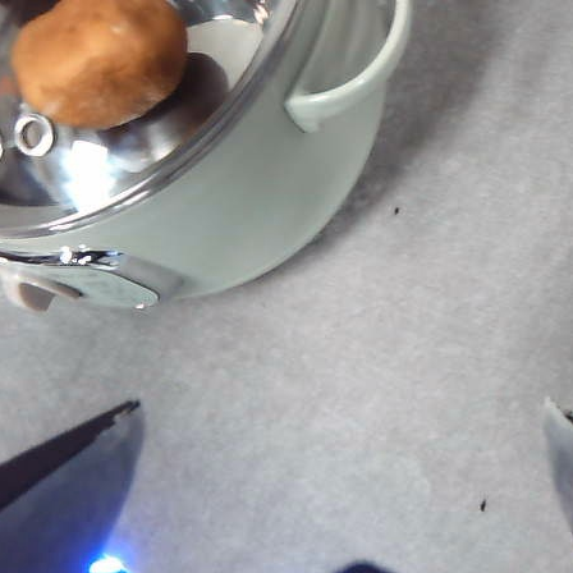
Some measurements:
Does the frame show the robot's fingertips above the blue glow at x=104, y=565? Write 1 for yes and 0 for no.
1
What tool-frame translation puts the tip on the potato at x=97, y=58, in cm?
Left 12.3cm, up 8.2cm and forward 18.6cm
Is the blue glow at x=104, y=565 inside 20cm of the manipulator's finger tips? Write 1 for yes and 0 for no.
1
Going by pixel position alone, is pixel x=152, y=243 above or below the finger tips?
Above
